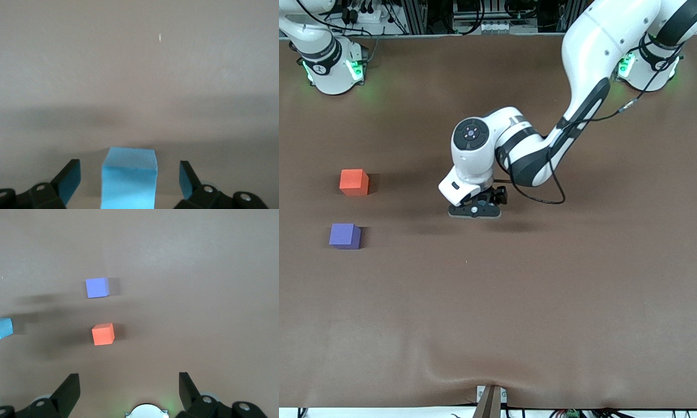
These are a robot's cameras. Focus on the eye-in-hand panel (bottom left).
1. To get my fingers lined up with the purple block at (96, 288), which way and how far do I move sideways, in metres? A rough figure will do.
0.13 metres to the left
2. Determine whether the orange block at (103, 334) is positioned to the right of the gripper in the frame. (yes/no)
no
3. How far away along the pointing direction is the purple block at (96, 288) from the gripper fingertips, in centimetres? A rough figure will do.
39 centimetres
